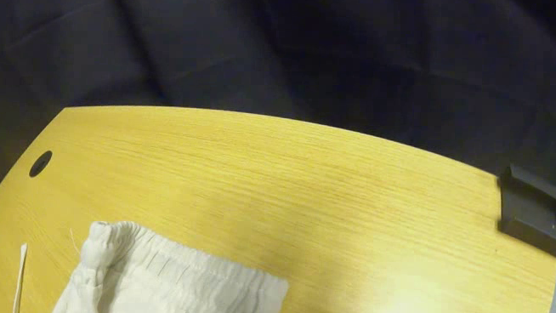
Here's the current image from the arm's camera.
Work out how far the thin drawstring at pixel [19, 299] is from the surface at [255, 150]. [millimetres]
My estimate is 318 mm.
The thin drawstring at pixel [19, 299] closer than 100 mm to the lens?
nope
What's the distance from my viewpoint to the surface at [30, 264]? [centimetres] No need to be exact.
19 cm or so.
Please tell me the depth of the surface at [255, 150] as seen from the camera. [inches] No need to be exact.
Maybe 10 in.
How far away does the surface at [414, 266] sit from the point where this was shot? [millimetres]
That's 142 mm.
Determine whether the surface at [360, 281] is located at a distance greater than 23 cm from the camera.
nope
